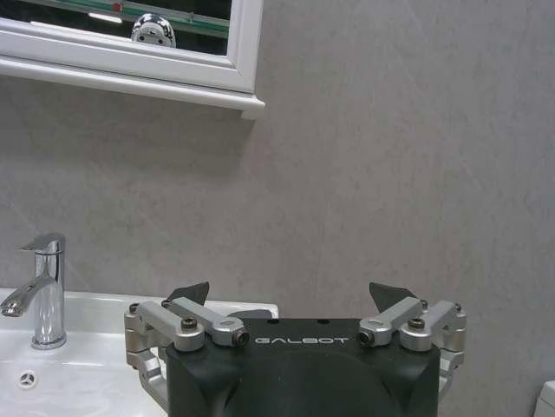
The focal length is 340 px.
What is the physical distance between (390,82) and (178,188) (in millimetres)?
470

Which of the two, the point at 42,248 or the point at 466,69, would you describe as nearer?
the point at 42,248

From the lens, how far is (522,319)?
804 millimetres

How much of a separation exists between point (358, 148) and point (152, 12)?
44.3 cm

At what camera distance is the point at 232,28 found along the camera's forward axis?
522 millimetres

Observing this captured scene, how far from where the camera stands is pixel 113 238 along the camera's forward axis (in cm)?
63.3

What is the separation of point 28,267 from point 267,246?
1.454ft

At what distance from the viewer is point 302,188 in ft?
2.242

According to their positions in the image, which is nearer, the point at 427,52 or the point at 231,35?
the point at 231,35

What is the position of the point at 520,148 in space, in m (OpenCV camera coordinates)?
(0.547, -0.135, 0.740)

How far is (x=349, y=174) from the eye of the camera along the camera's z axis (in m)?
0.694

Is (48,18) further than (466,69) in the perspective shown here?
No

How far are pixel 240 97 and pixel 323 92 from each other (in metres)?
0.204

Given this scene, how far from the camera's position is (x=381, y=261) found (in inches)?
28.83

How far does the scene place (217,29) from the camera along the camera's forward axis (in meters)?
0.554

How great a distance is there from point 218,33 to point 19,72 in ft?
0.977

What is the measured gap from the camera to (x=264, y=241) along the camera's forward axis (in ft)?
2.257

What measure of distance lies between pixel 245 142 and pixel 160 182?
0.177 metres

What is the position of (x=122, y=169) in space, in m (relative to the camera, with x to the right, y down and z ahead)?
(-0.274, -0.074, 0.618)

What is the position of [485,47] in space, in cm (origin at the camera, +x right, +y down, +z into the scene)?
(44.1, -33.8, 69.6)

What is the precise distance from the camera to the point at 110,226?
628 millimetres
